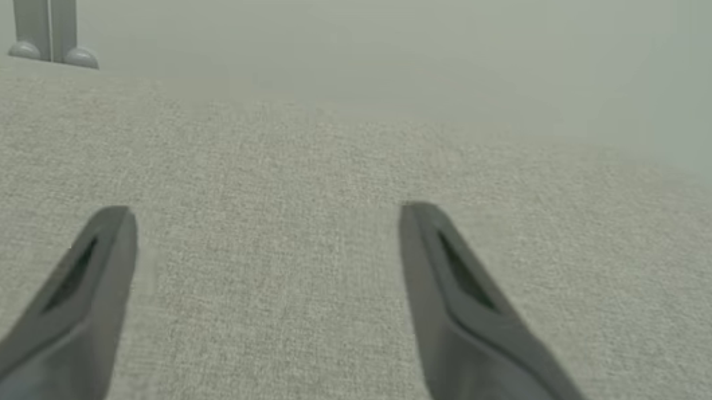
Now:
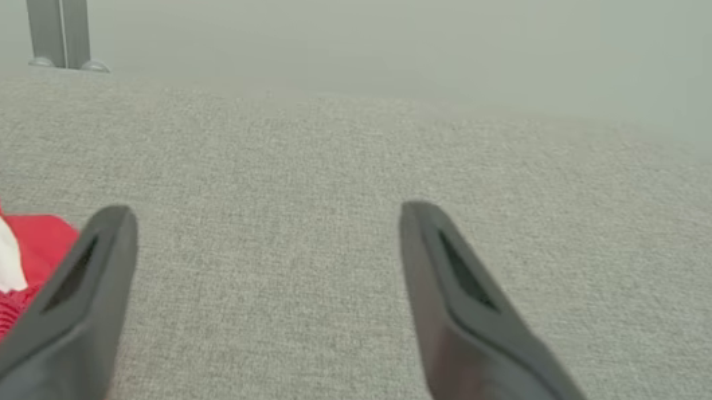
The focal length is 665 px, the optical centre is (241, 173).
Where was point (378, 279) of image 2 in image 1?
[378, 335]
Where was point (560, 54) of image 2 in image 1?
[567, 68]
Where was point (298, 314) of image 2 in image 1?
[287, 377]
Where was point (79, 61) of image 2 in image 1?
[65, 47]
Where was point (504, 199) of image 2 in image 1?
[516, 241]
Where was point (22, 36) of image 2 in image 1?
[3, 16]
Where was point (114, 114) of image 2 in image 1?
[94, 121]
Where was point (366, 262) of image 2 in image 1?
[365, 313]
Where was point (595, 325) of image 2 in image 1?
out of view
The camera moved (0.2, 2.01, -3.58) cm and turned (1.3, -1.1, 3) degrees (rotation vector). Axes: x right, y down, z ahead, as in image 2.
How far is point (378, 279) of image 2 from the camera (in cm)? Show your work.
Same point in image 1: (378, 335)
Lens distortion: small
With the camera's turn undone = (378, 335) rotated by (-1.3, 1.1, -3) degrees = (401, 344)
Disparity in y = 344 − 279 = 65 px
Pixels from centre = 344 − 173 = 171 px
Depth = (focal length × move down − pixels from centre × move ahead) ÷ disparity = (665 × 2.01 − 171 × (-3.58)) ÷ 65 = (1336.65 − (-612.18)) ÷ 65 = 1948.83 ÷ 65 = 30.0 cm
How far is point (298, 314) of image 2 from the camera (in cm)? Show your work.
Same point in image 1: (287, 377)
Lens distortion: small
With the camera's turn undone = (287, 377) rotated by (-1.3, 1.1, -3) degrees = (311, 391)
Disparity in y = 391 − 314 = 77 px
Pixels from centre = 391 − 173 = 218 px
Depth = (focal length × move down − pixels from centre × move ahead) ÷ disparity = (665 × 2.01 − 218 × (-3.58)) ÷ 77 = (1336.65 − (-780.44)) ÷ 77 = 2117.09 ÷ 77 = 27.5 cm
